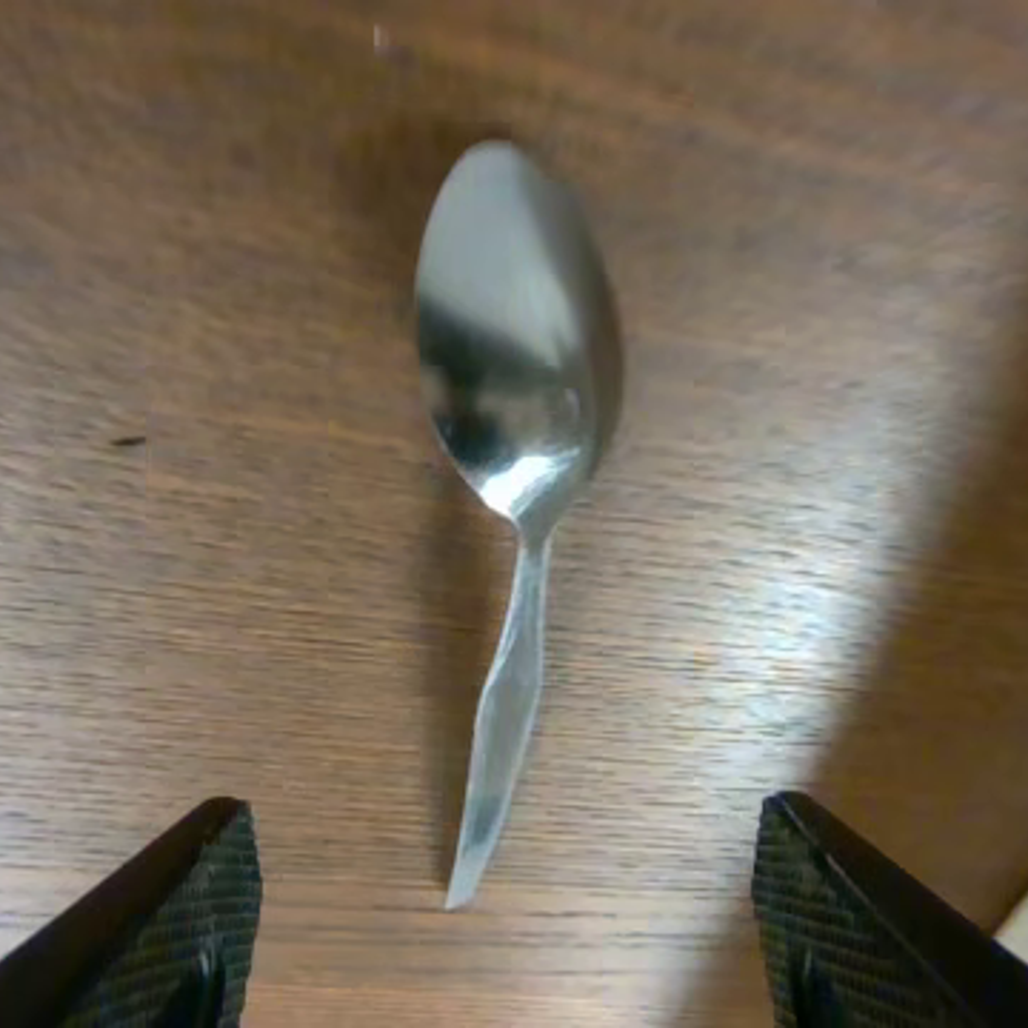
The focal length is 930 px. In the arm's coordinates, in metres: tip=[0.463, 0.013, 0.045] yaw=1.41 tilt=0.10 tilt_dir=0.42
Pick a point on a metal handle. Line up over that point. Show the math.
Metal handle: at (515, 681)
Where the gripper would land: (490, 575)
Offset right in the picture ~ 0.004 m
Offset up in the picture ~ -0.021 m
Picture right, in the arm's axes = (cos(yaw), sin(yaw)) = (cos(1.41), sin(1.41)) = (0.160, 0.987)
Picture up, in the arm's axes = (-sin(yaw), cos(yaw)) = (-0.987, 0.160)
Move = offset right * picture right + offset up * picture up = 0.004 * (0.160, 0.987) + (-0.021) * (-0.987, 0.160) = (0.021, 0.001) m
New position = tip + move = (0.463, 0.013) + (0.021, 0.001) = (0.484, 0.014) m
Distance to move = sqrt(0.021**2 + 0.001**2) = 0.021 m
Already lined up (within 0.02 m)? 0.021 >= 0.02, so no
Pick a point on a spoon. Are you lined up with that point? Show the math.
Spoon: at (515, 295)
Where the gripper would land: (490, 575)
Offset right in the picture ~ 0.003 m
Offset up in the picture ~ 0.046 m
Picture right, in the arm's axes = (cos(yaw), sin(yaw)) = (cos(1.41), sin(1.41)) = (0.160, 0.987)
Picture up, in the arm's axes = (-sin(yaw), cos(yaw)) = (-0.987, 0.160)
Move = offset right * picture right + offset up * picture up = 0.003 * (0.160, 0.987) + 0.046 * (-0.987, 0.160) = (-0.045, 0.010) m
New position = tip + move = (0.463, 0.013) + (-0.045, 0.010) = (0.418, 0.023) m
Distance to move = sqrt((-0.045)**2 + 0.010**2) = 0.046 m
Lined up (within 0.02 m)? 0.046 >= 0.02, so no
